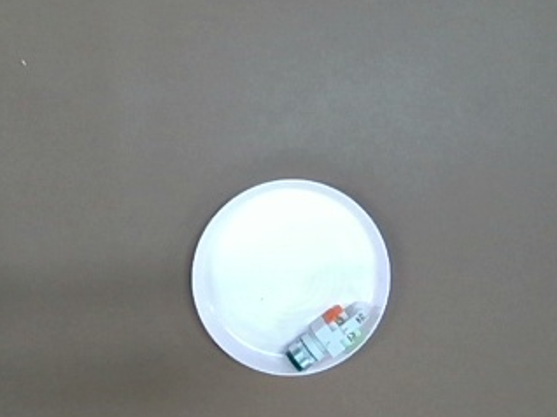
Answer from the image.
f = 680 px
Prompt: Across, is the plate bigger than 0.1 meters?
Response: Yes.

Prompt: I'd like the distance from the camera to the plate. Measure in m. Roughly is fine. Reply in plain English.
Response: The camera's distance to the plate comes out to 0.64 meters.

